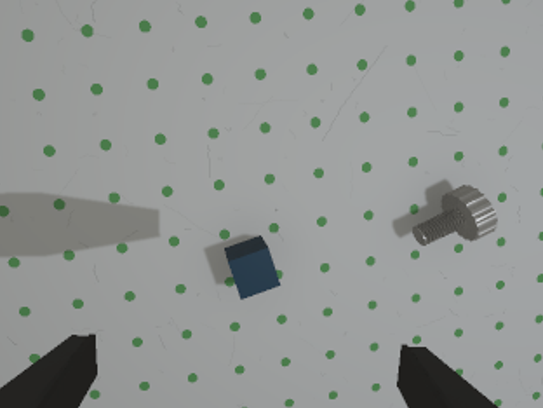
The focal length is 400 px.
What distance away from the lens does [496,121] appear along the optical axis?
31.8cm

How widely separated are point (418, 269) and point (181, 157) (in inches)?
8.04

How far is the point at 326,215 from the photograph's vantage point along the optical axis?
0.31 m

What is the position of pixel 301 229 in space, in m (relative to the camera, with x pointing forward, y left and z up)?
(0.304, -0.021, -0.018)

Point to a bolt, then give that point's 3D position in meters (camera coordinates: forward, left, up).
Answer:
(460,217), at (0.299, -0.133, -0.009)

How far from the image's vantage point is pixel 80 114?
0.838ft

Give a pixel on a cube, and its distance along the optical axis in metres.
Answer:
(251, 267), 0.272 metres

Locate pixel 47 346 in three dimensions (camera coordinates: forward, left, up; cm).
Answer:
(28.3, 16.3, -10.2)

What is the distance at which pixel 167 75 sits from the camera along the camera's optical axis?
10.30 inches

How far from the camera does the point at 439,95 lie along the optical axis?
0.30 metres

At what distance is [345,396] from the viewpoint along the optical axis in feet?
1.12

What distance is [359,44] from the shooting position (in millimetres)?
284

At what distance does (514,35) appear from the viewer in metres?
0.31

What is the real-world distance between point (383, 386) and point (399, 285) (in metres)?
0.09

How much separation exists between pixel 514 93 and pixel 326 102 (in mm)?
146
